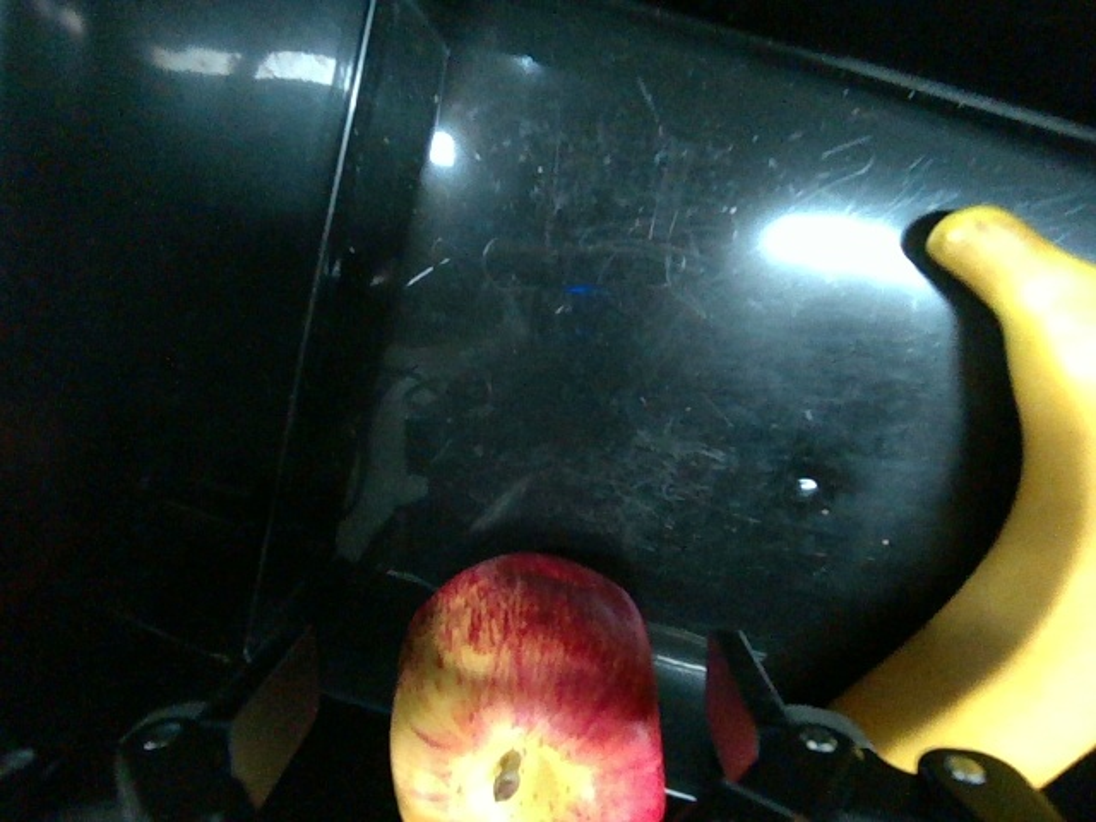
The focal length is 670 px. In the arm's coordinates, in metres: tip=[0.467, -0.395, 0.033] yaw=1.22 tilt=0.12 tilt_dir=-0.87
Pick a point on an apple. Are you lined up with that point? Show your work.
Apple: pixel (526, 702)
Where the gripper would land: (511, 669)
Error right in the image ≈ 0.006 m
Error up in the image ≈ 0.009 m (measured in the arm's xy plane; from this camera angle, the point appears below the landing spot)
Image right, in the arm's axes = (cos(yaw), sin(yaw)) = (cos(1.22), sin(1.22)) = (0.344, 0.939)
Image up, in the arm's axes = (-sin(yaw), cos(yaw)) = (-0.939, 0.344)
Move = error right · image right + error up · image up = 0.006 · (0.344, 0.939) + 0.009 · (-0.939, 0.344) = (-0.006, 0.009) m
Target = tip + move = (0.467, -0.395) + (-0.006, 0.009) = (0.461, -0.386) m
Distance to move = √((-0.006)² + 0.009²) = 0.011 m
Lined up (within 0.02 m)? 0.011 < 0.02, so yes
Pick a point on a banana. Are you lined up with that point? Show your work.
Banana: pixel (995, 677)
Where the gripper would land: (511, 669)
Error right in the image ≈ 0.119 m
Error up in the image ≈ -0.003 m
Image right, in the arm's axes = (cos(yaw), sin(yaw)) = (cos(1.22), sin(1.22)) = (0.344, 0.939)
Image up, in the arm's axes = (-sin(yaw), cos(yaw)) = (-0.939, 0.344)
Move = error right · image right + error up · image up = 0.119 · (0.344, 0.939) + (-0.003) · (-0.939, 0.344) = (0.044, 0.111) m
Target = tip + move = (0.467, -0.395) + (0.044, 0.111) = (0.511, -0.284) m
Distance to move = √(0.044² + 0.111²) = 0.119 m
Lined up (within 0.02 m)? 0.119 ≥ 0.02, so no
